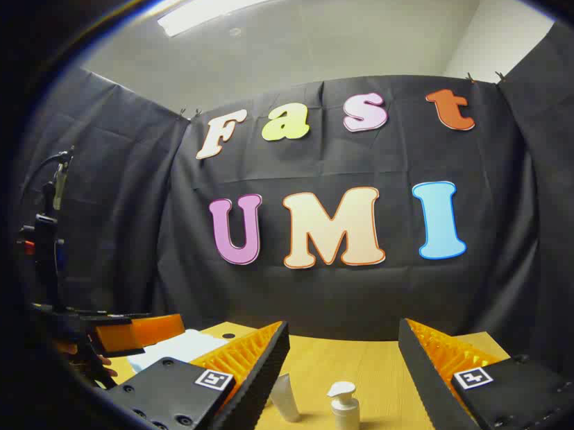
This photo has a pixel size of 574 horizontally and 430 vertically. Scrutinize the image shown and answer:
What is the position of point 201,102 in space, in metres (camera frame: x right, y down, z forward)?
(-0.819, -1.087, 1.617)

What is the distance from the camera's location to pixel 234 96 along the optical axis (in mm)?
1493

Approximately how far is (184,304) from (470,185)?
140.7 cm

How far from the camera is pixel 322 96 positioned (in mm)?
1058

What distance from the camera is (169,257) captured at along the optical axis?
39.96 inches

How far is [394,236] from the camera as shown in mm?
674

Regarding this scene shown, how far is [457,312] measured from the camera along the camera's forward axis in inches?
20.41

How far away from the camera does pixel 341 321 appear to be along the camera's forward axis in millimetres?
699

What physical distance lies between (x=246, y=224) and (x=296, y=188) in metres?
0.262

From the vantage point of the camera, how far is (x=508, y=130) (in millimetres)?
530

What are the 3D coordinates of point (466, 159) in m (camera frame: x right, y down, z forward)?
(0.666, -0.265, 0.620)

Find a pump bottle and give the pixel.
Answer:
[344,406]

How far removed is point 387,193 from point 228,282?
782 millimetres

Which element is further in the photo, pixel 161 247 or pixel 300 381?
pixel 161 247

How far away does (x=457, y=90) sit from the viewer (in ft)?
2.293

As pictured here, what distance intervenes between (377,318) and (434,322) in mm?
208

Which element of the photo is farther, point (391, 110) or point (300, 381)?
point (391, 110)

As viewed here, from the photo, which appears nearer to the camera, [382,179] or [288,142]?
[382,179]
